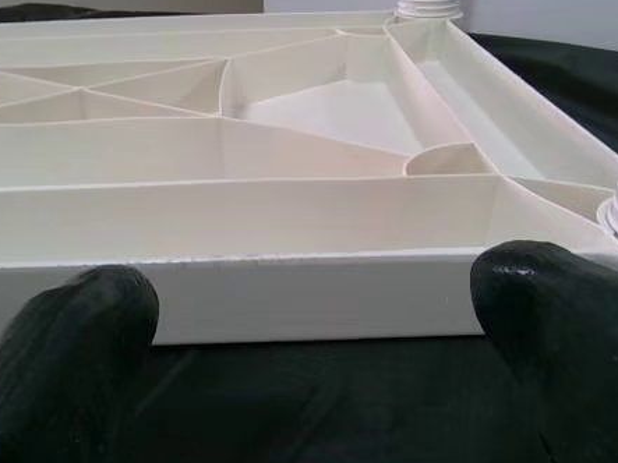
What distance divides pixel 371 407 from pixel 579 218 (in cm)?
7.8

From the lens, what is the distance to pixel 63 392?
6.5 centimetres

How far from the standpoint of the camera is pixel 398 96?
13.39 inches

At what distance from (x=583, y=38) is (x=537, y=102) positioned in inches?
9.01

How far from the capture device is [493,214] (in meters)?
0.18

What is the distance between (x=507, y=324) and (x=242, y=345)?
0.09m

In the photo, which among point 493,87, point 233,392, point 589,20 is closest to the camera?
point 233,392

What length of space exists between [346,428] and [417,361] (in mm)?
31

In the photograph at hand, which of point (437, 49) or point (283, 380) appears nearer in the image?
point (283, 380)

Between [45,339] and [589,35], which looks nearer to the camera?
[45,339]

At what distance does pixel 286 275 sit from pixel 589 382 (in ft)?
0.31

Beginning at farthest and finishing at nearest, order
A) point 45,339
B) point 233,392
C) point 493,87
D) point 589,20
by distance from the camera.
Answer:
point 589,20 > point 493,87 > point 233,392 > point 45,339

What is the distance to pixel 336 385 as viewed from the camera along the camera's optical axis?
15.9 centimetres

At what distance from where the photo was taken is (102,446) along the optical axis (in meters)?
0.07

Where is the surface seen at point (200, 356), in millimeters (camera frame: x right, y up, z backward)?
(-32, -36, -163)

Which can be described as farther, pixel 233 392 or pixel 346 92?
pixel 346 92

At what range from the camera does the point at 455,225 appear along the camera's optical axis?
0.18 metres

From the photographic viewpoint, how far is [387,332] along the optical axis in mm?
169

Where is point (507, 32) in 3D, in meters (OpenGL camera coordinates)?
(0.156, 0.158, -0.455)

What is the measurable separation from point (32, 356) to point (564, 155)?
0.704ft

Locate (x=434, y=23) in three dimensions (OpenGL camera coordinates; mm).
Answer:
(91, 153, -417)

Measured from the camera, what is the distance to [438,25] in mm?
416

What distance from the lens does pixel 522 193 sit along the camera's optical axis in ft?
0.58
